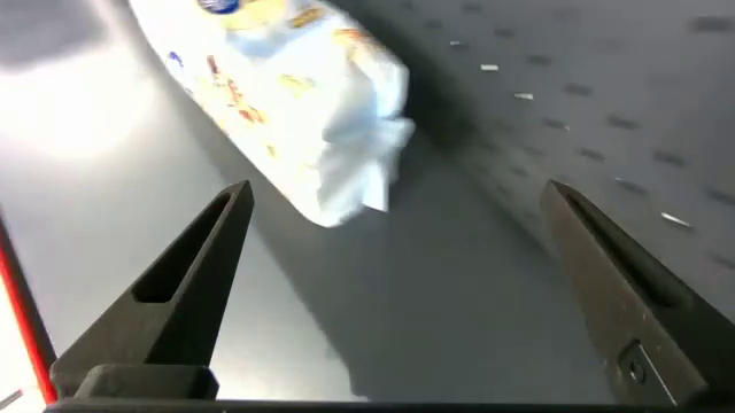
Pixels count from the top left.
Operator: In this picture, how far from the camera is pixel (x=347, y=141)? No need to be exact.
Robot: 18 cm.
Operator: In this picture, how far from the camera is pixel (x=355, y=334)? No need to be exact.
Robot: 23 cm.
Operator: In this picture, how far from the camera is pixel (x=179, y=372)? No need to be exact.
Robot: 7 cm.
